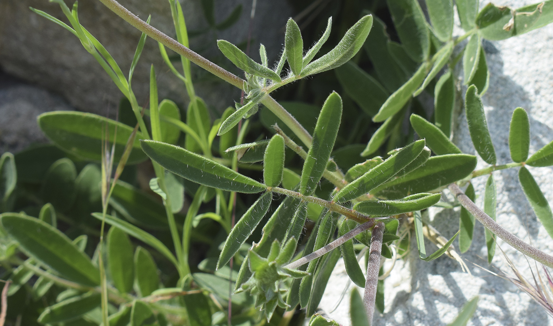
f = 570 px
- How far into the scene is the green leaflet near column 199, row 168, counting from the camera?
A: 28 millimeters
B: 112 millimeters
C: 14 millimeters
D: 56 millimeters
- B
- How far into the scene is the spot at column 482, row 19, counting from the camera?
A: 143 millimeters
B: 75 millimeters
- A
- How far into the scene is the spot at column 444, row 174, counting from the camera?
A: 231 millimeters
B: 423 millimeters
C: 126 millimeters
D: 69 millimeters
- C
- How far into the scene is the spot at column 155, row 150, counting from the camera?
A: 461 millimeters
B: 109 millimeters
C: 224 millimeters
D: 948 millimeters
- B
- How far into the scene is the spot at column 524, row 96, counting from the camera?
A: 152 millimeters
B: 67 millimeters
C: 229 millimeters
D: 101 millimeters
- A
